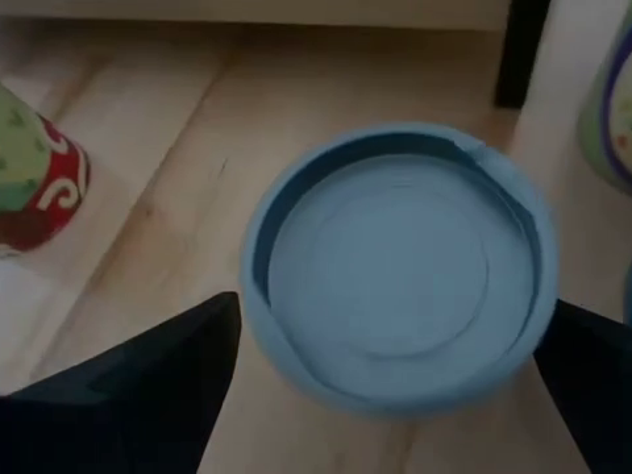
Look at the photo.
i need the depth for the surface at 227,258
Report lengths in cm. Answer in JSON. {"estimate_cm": 17.0}
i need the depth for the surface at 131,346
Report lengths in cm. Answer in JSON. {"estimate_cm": 7.5}
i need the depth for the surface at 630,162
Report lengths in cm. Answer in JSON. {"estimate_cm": 12.2}
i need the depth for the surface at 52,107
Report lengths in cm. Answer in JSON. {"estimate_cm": 23.3}
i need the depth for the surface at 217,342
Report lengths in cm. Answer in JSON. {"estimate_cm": 9.2}
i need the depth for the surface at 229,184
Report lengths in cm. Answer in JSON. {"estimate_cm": 18.4}
